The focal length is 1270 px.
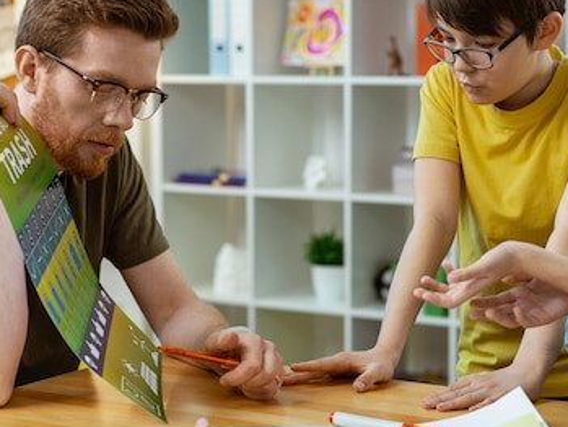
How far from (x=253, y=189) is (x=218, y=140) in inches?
17.9

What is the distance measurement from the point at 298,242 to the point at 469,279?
9.61 ft

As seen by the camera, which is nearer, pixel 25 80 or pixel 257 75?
pixel 25 80

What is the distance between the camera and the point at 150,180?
4307mm

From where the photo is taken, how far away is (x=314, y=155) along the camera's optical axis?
432 cm

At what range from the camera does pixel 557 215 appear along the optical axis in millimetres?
1785

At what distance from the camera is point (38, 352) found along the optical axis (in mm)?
1890

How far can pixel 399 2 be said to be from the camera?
13.2ft

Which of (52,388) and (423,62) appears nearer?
(52,388)

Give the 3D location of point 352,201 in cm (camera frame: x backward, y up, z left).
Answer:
(-392, 4, -21)

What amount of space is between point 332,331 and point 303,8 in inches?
44.3

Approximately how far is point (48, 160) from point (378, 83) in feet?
7.49

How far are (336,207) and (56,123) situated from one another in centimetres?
252

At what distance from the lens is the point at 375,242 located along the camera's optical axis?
13.2 feet

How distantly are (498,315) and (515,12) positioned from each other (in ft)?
1.54

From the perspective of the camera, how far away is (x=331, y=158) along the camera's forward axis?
4.30 meters

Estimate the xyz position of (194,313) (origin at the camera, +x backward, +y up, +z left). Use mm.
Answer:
(-2040, -161, 144)

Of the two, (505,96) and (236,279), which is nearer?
(505,96)

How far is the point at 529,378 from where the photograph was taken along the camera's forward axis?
5.31 ft

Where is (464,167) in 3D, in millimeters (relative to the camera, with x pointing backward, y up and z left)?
(-1931, 71, -276)

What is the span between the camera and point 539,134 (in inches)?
74.3
